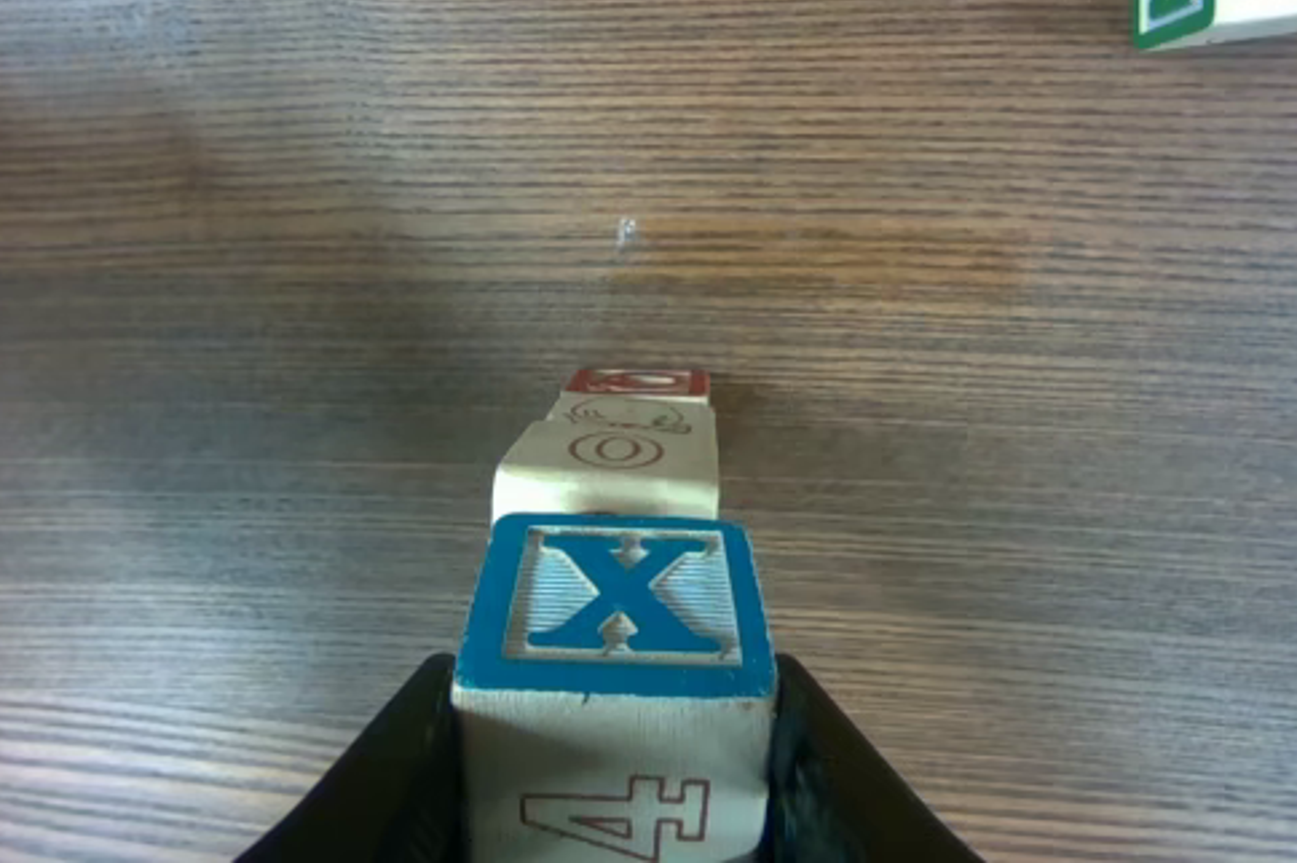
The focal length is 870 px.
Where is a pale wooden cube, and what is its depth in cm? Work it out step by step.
Position in the image: (615, 684)
Edge pixels: (454, 688), (775, 688)
Span in the image = 775 − 454 = 321 px
Real span ≈ 2.9 cm
Distance from the camera = focal length × real span / span in the image = 870 × 2.9 / 321 = 7.9 cm
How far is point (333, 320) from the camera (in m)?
0.21
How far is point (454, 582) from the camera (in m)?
0.22
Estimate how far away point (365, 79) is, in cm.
19.8
